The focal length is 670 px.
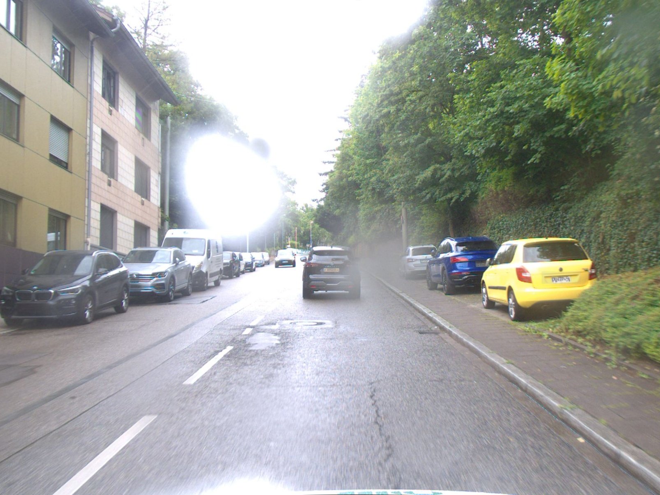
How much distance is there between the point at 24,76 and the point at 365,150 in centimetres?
4201

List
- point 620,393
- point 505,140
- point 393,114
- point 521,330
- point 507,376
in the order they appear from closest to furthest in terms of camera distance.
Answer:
point 620,393
point 507,376
point 521,330
point 505,140
point 393,114

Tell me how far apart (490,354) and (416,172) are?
81.3ft

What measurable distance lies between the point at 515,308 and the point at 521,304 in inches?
13.6

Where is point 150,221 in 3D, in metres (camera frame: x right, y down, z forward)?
(-8.31, -1.17, 31.30)

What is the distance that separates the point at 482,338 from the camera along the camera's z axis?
407 inches

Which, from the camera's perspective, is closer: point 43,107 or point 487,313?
point 487,313

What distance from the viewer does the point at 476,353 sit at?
9735 millimetres

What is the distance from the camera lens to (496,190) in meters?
25.6

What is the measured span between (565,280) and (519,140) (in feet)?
27.3

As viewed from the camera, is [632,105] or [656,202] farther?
[656,202]

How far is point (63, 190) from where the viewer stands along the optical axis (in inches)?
854

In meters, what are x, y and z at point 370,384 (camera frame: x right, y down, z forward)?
(0.45, 1.45, 7.40)

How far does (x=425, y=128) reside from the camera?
3461 cm

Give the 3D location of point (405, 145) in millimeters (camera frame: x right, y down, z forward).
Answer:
(3654, -4671, 31963)

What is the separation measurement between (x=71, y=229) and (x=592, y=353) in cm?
1835

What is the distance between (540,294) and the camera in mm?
12123

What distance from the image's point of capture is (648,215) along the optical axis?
13.5m

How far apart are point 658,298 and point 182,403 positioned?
578 centimetres

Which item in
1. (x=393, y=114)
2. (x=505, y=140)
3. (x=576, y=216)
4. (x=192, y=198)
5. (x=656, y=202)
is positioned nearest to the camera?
(x=656, y=202)

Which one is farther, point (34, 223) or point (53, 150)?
point (53, 150)

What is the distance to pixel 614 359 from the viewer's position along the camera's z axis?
783cm

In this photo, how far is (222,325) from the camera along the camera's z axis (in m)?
13.6
